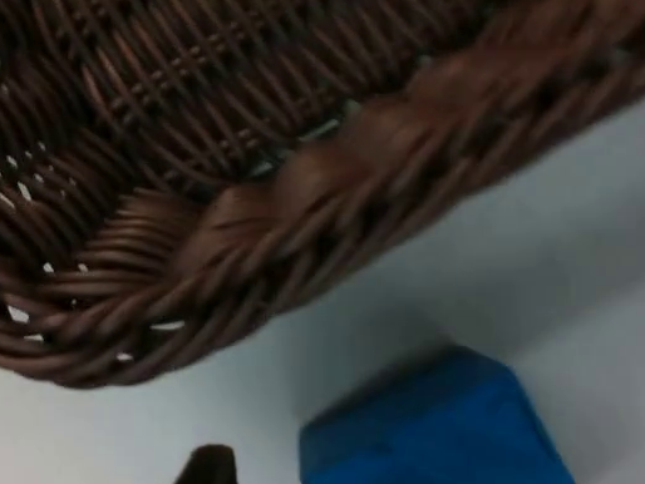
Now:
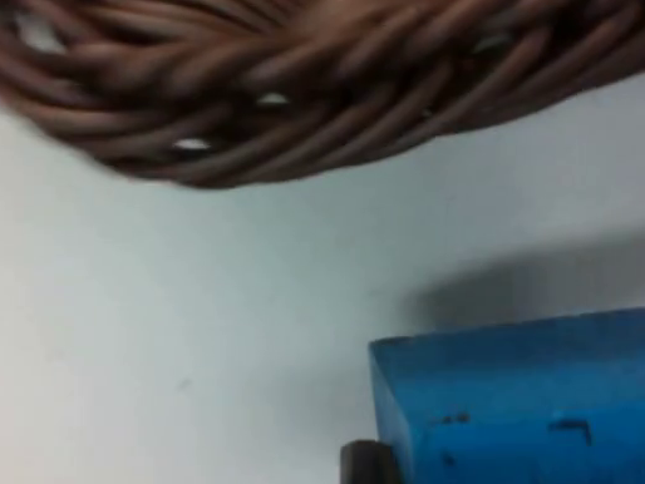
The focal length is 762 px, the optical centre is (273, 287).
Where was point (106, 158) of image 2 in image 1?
[69, 382]
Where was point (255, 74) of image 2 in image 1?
[149, 311]
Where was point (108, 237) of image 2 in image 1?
[90, 413]
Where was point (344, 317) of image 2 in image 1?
[278, 431]
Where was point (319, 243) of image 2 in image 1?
[245, 381]
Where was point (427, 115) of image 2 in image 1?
[263, 306]
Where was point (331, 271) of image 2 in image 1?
[260, 399]
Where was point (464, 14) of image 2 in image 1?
[264, 251]
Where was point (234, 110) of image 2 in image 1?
[142, 334]
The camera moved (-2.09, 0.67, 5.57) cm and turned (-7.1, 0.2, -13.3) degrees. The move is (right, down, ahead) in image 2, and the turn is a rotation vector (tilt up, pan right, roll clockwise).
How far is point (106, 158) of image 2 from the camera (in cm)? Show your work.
Same point in image 1: (69, 382)
Lens distortion: small
Corrected for the turn = (69, 382) rotated by (7.1, -0.2, 13.3) degrees = (62, 238)
Shift in y = 238 - 158 = 80 px
Pixels from centre = 238 - 287 = -49 px
Depth = (focal length × move down - pixels from centre × move ahead) / shift = (762 × 0.67 - (-49) × 5.57) / 80 = (510.54 - (-272.93)) / 80 = 783.47 / 80 = 9.8 cm
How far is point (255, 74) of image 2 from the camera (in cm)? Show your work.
Same point in image 1: (149, 311)
Lens distortion: small
Corrected for the turn = (149, 311) rotated by (7.1, -0.2, 13.3) degrees = (154, 187)
Shift in y = 187 - 74 = 113 px
Pixels from centre = 187 - 287 = -100 px
Depth = (focal length × move down - pixels from centre × move ahead) / shift = (762 × 0.67 - (-100) × 5.57) / 113 = (510.54 - (-557)) / 113 = 1067.54 / 113 = 9.4 cm
